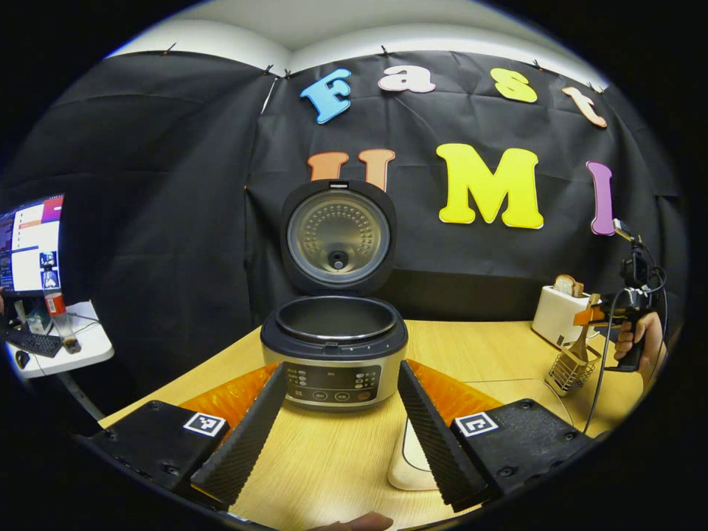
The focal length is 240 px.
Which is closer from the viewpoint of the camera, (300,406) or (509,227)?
(300,406)

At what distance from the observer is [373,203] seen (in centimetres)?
37.7

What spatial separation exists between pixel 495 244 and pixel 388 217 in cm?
40.5

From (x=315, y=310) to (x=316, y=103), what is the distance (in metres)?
0.938

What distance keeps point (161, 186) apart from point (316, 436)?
35.68 inches

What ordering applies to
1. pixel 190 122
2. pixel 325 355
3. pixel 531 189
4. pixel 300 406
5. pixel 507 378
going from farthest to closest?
pixel 190 122 > pixel 531 189 > pixel 507 378 > pixel 300 406 > pixel 325 355

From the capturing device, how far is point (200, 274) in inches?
27.90

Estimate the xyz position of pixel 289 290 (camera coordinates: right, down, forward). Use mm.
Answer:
(-235, 105, 825)

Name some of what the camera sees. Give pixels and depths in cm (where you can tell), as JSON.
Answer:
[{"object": "tabletop", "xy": [328, 461]}, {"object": "rice cooker", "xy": [333, 352], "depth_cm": 23.6}, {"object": "chopstick holder", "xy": [570, 369]}]

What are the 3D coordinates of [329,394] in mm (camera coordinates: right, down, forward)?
(-28, 172, 235)

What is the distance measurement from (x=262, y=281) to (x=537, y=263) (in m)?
0.943

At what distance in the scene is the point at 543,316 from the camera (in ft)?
1.560

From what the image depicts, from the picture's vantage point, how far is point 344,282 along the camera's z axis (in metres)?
0.426

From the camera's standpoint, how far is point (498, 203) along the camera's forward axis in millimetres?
559

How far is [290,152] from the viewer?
78.6 cm

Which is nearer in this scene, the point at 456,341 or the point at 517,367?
the point at 517,367

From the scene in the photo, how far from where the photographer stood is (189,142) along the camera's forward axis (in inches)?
23.66

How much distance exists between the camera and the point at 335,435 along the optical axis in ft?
0.712
